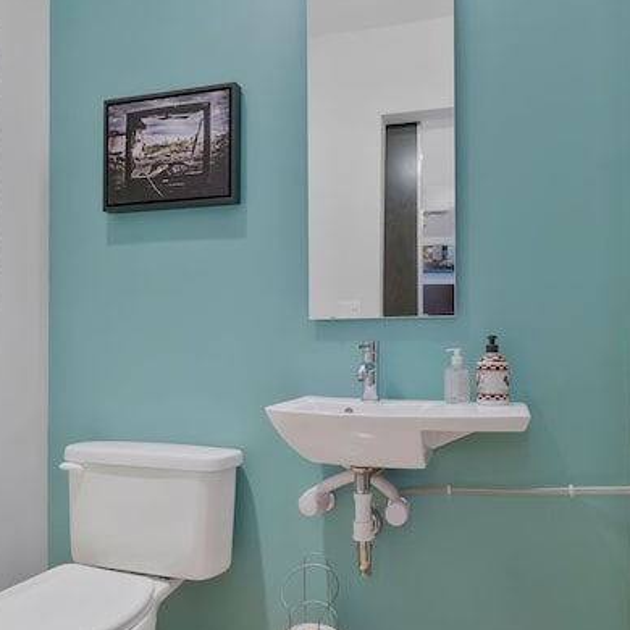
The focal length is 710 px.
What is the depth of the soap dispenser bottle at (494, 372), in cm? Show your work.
Edges: (492, 335), (492, 402)
Real span ≈ 17.3 cm
Apparent span = 402 - 335 = 67 px
Depth = focal length * real span / apparent span = 710 * 17.3 / 67 = 183.3 cm
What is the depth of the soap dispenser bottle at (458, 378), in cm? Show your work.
Edges: (457, 347), (457, 403)
Real span ≈ 14.4 cm
Apparent span = 403 - 347 = 56 px
Depth = focal length * real span / apparent span = 710 * 14.4 / 56 = 182.6 cm
